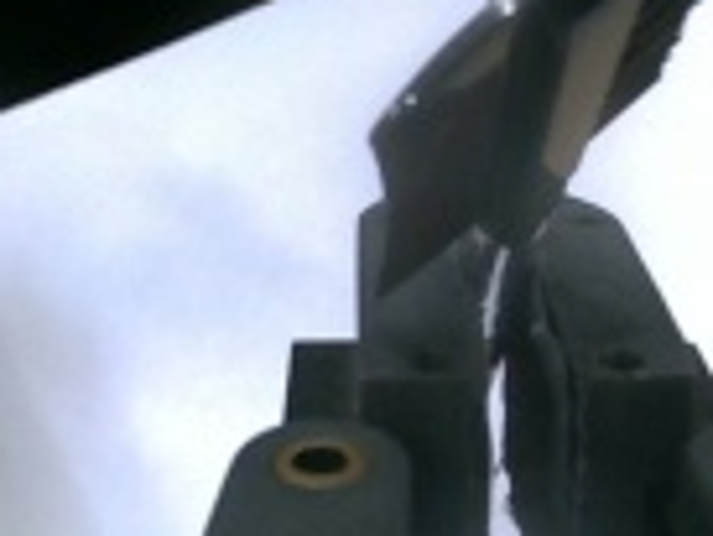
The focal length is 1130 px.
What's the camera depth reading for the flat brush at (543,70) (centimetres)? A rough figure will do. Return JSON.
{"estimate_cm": 7}

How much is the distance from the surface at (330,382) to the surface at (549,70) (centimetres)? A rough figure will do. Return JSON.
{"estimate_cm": 3}

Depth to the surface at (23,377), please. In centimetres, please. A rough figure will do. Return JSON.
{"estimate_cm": 41}

